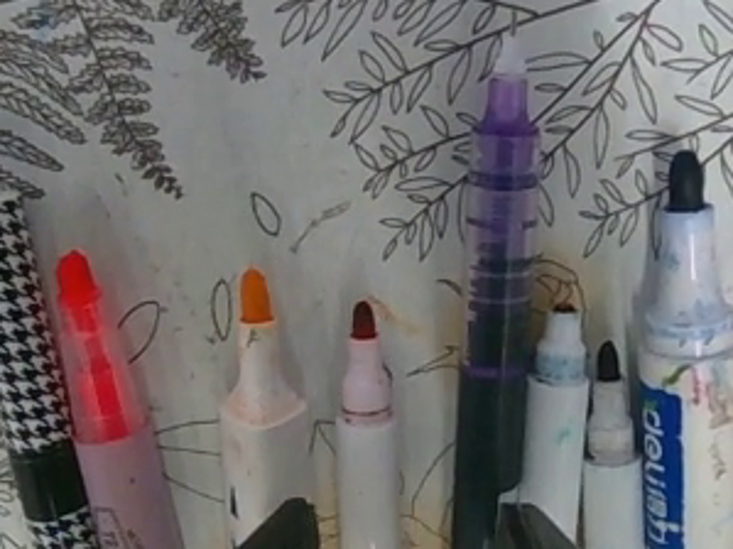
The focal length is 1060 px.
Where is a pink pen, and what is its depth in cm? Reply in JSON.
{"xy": [111, 417], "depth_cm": 14.7}
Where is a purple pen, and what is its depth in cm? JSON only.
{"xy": [501, 177], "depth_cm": 14.2}
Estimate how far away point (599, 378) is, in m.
0.153
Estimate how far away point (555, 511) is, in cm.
15.5
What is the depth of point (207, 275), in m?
0.149
